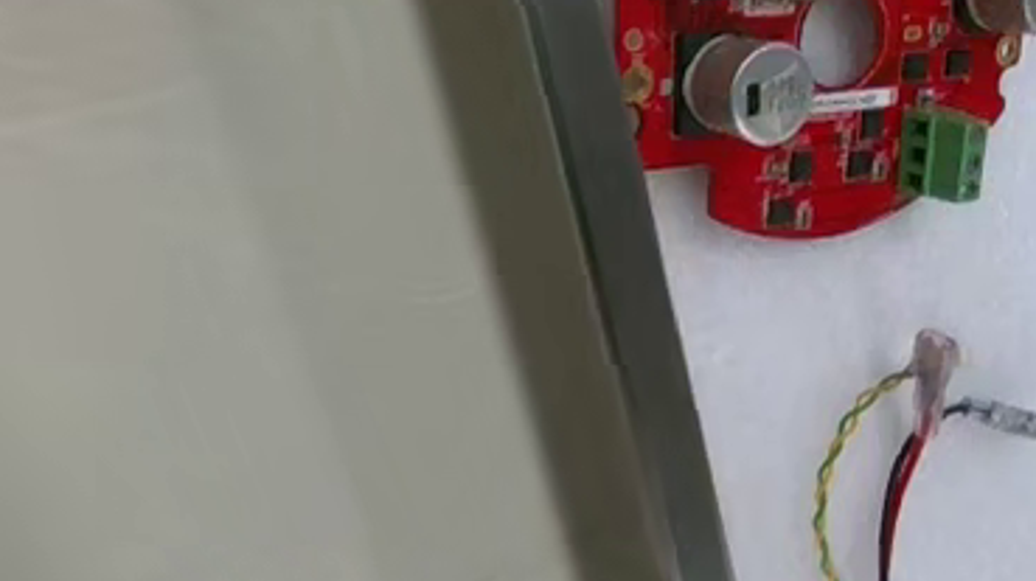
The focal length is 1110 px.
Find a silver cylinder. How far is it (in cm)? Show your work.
Position in the image: (759, 94)
Endpoints: (685, 73), (813, 105)
Size in pixels = sqrt((813 - 685)^2 + (105 - 73)^2) = 132 px
Physical size: about 2.2 cm
Distance = focal length * physical size / size in pixels = 1110 * 2.2 / 132 = 18.5 cm
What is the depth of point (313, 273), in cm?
17.5
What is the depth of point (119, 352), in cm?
16.4
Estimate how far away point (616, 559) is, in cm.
21.4
